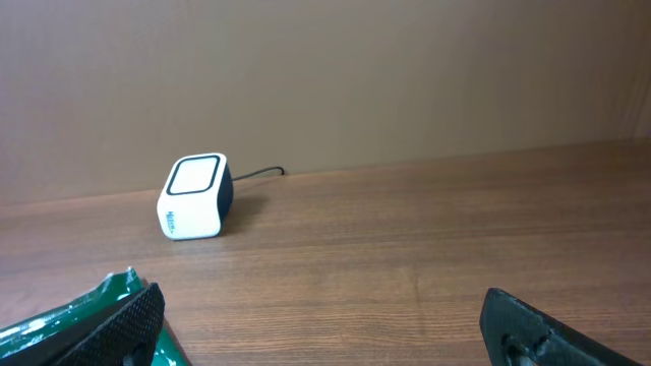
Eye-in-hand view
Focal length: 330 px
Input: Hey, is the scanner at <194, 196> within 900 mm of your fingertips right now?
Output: Yes
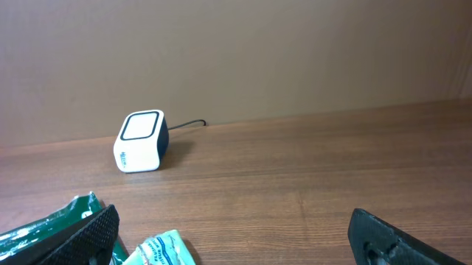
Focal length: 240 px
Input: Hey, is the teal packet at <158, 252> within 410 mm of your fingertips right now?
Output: Yes
